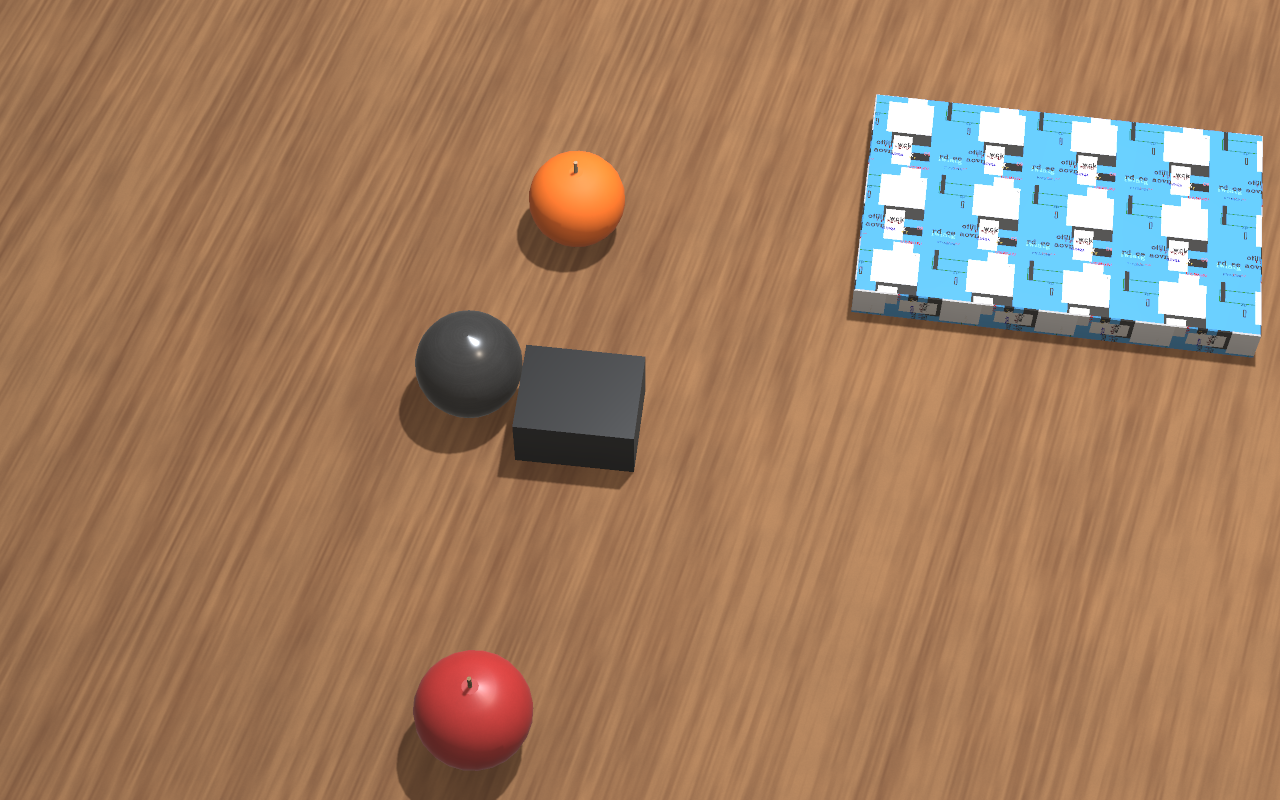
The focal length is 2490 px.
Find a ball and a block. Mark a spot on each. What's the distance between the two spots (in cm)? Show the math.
Ball: pixel (468, 364), depth ~ 151.2 cm
Block: pixel (579, 408), depth ~ 152.1 cm
Difference in the image plane ~ 7.2 cm
Depth difference = 152.1 - 151.2 = 0.9 cm
Total distance = sqrt(difference in the image plane**2 + depth difference**2) = sqrt(7.2**2 + 0.9**2) = 7.3 cm
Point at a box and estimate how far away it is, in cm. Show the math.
Pixel: (1062, 226)
Edges: (863, 203), (1261, 247)
Size in pixels = sqrt((1261 - 863)**2 + (247 - 203)**2) = 400 px
Actual size ~ 25.7 cm
Depth = focal length * actual size / size in pixels = 2490 * 25.7 / 400 = 160.0 cm
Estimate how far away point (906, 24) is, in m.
1.734
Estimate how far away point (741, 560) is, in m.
1.511
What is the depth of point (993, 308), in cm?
158.0
